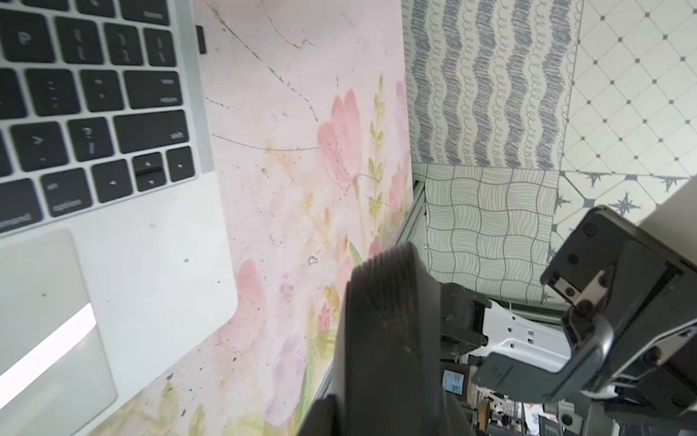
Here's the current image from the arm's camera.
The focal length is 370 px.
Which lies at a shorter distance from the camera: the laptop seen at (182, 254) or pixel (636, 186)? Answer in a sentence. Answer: In the depth comparison of the laptop seen at (182, 254) and pixel (636, 186), the closer one is the laptop seen at (182, 254).
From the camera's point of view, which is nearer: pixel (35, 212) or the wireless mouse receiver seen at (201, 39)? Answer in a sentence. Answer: Of the wireless mouse receiver seen at (201, 39) and pixel (35, 212), the one nearer the lens is pixel (35, 212).
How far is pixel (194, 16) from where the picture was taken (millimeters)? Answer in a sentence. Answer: The depth of pixel (194, 16) is 222 mm.
